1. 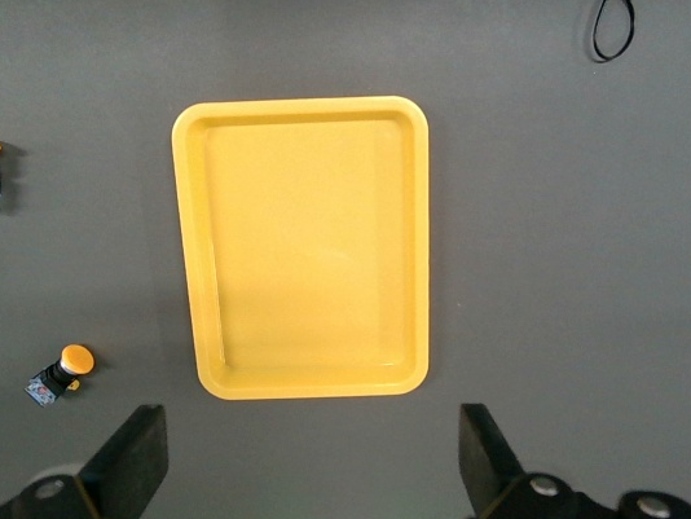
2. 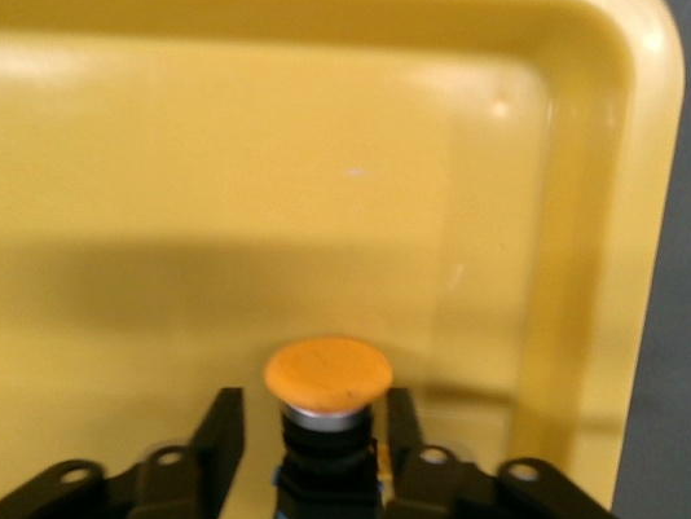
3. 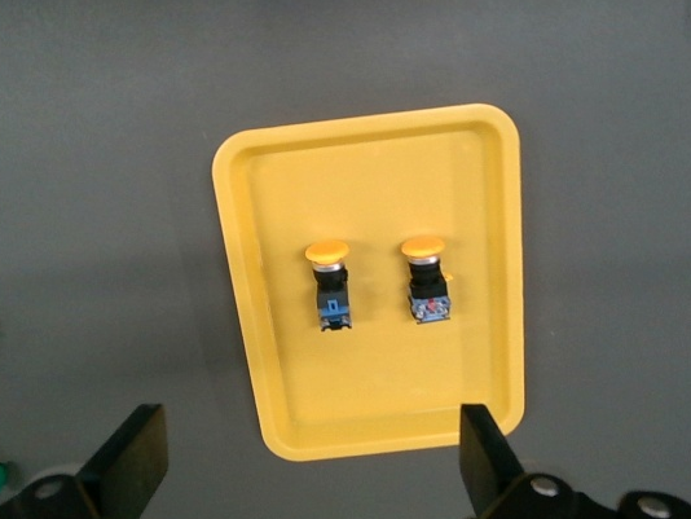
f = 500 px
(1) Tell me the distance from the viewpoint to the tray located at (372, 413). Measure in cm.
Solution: 54.3
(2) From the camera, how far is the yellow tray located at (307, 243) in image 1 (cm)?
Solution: 57.1
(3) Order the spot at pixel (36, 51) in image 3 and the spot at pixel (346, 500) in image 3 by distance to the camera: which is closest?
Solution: spot at pixel (36, 51) in image 3
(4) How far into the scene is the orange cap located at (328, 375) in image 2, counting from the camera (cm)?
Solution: 15.4
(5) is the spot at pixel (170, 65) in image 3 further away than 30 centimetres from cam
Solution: Yes
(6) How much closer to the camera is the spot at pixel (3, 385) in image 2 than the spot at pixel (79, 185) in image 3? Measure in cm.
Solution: 27.6
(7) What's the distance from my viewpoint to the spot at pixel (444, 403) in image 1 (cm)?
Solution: 62.5
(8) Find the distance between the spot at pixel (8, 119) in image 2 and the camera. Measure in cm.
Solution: 16.3
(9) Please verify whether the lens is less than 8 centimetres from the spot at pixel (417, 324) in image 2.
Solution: No
